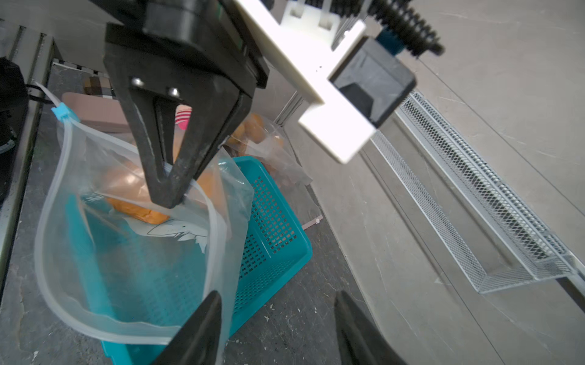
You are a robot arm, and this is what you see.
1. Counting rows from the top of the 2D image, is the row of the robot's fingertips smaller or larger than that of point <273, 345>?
Smaller.
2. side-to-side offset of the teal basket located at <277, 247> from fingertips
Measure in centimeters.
Left by 1.4 cm.
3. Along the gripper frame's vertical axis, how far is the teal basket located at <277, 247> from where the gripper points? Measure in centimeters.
Down by 25.6 cm.
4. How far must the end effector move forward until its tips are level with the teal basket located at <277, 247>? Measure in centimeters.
30.6 cm.
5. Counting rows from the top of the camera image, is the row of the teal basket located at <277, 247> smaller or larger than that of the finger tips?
Smaller.
